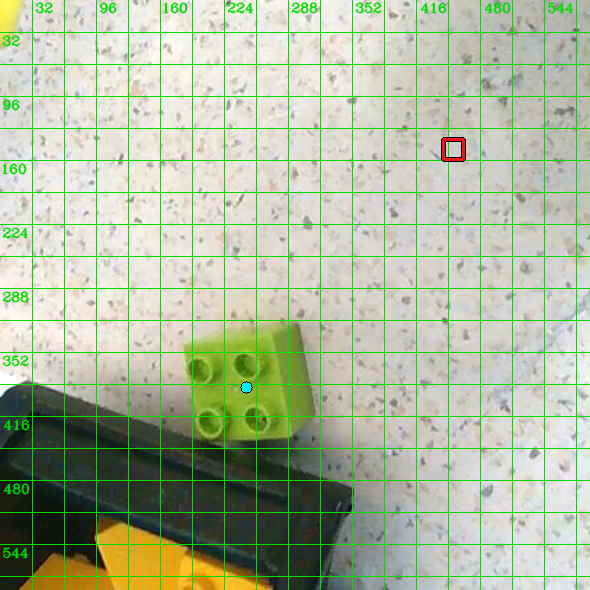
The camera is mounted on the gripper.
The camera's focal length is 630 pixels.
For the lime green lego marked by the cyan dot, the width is 3.6 centimeters.
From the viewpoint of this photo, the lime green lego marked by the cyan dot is 18.7 centimeters away.
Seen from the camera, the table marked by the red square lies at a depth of 18.0 centimeters.
